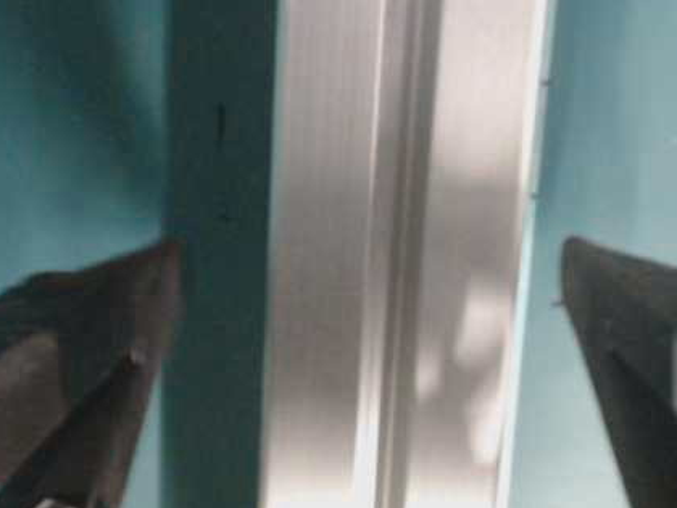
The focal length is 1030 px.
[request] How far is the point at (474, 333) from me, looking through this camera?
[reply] 5.8 in.
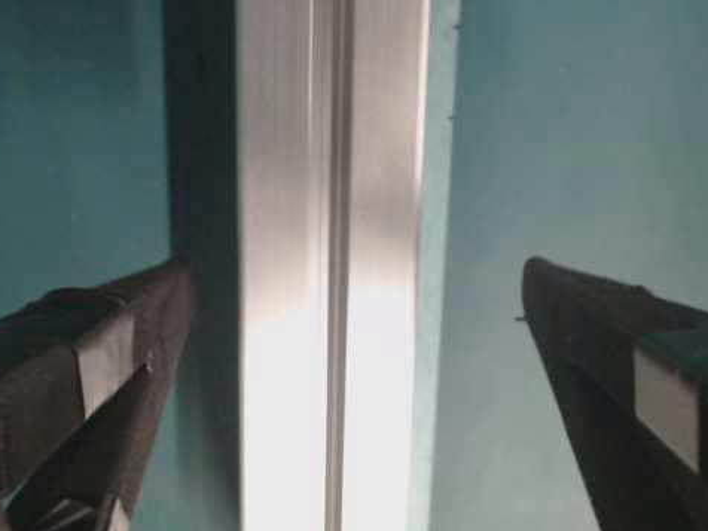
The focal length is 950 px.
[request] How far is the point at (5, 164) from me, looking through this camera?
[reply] 8.3 in.
